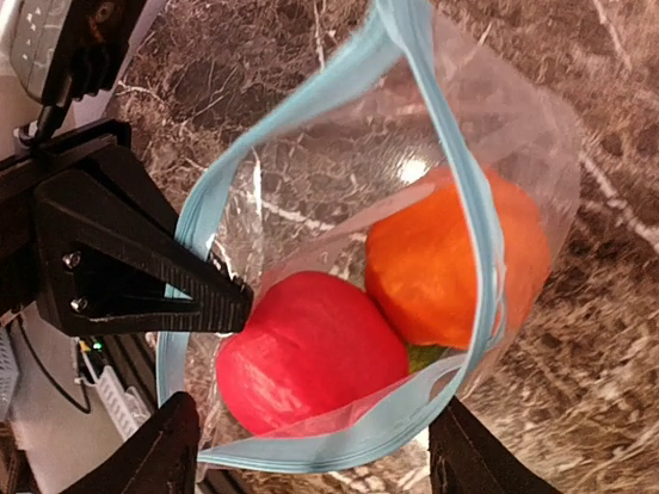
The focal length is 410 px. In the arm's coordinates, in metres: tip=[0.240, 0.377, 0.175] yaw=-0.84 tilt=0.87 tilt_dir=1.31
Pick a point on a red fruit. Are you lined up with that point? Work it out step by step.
Red fruit: pixel (316, 347)
Going straight down, the gripper lands at: (400, 380)
Error right in the picture ≈ -0.022 m
Error up in the picture ≈ 0.014 m
Picture right, in the arm's axes = (cos(yaw), sin(yaw)) = (cos(-0.84), sin(-0.84)) = (0.667, -0.745)
Picture up, in the arm's axes = (-sin(yaw), cos(yaw)) = (0.745, 0.667)
Move = error right × picture right + error up × picture up = -0.022 × (0.667, -0.745) + 0.014 × (0.745, 0.667) = (-0.004, 0.026) m
Goal = tip + move = (0.240, 0.377) + (-0.004, 0.026) = (0.236, 0.403) m
Length of the move = √((-0.004)² + 0.026²) = 0.026 m
Lined up (within 0.02 m)? 0.026 ≥ 0.02, so no
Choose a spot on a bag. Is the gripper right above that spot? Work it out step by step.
Bag: pixel (359, 184)
Going straight down, the gripper lands at: (400, 380)
Error right in the picture ≈ -0.068 m
Error up in the picture ≈ 0.116 m
Picture right, in the arm's axes = (cos(yaw), sin(yaw)) = (cos(-0.84), sin(-0.84)) = (0.667, -0.745)
Picture up, in the arm's axes = (-sin(yaw), cos(yaw)) = (0.745, 0.667)
Move = error right × picture right + error up × picture up = -0.068 × (0.667, -0.745) + 0.116 × (0.745, 0.667) = (0.041, 0.128) m
Goal = tip + move = (0.240, 0.377) + (0.041, 0.128) = (0.281, 0.505) m
Length of the move = √(0.041² + 0.128²) = 0.134 m
Lined up (within 0.02 m)? 0.134 ≥ 0.02, so no
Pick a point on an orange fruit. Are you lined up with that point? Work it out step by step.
Orange fruit: pixel (420, 264)
Going straight down, the gripper lands at: (400, 380)
Error right in the picture ≈ 0.009 m
Error up in the picture ≈ 0.043 m
Picture right, in the arm's axes = (cos(yaw), sin(yaw)) = (cos(-0.84), sin(-0.84)) = (0.667, -0.745)
Picture up, in the arm's axes = (-sin(yaw), cos(yaw)) = (0.745, 0.667)
Move = error right × picture right + error up × picture up = 0.009 × (0.667, -0.745) + 0.043 × (0.745, 0.667) = (0.038, 0.022) m
Goal = tip + move = (0.240, 0.377) + (0.038, 0.022) = (0.278, 0.399) m
Length of the move = √(0.038² + 0.022²) = 0.044 m
Lined up (within 0.02 m)? 0.044 ≥ 0.02, so no
